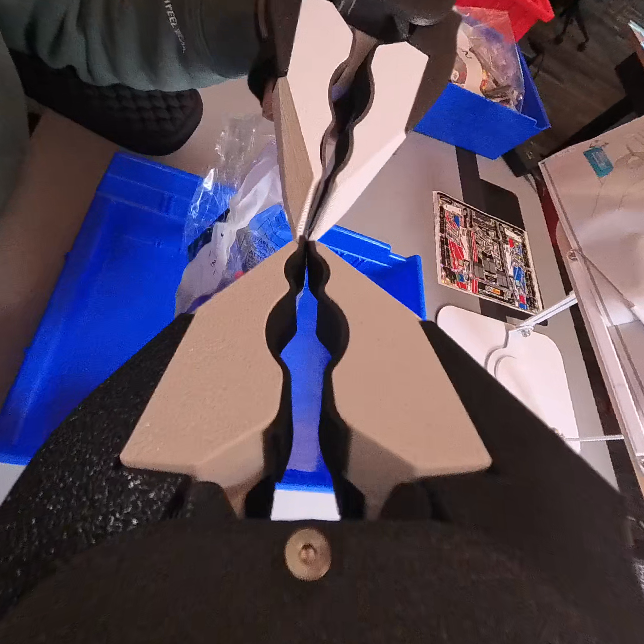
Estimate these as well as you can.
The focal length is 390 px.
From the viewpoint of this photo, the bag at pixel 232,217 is 189 millimeters away.
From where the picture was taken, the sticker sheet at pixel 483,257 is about 595 millimeters away.
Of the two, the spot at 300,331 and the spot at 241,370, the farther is the spot at 300,331.
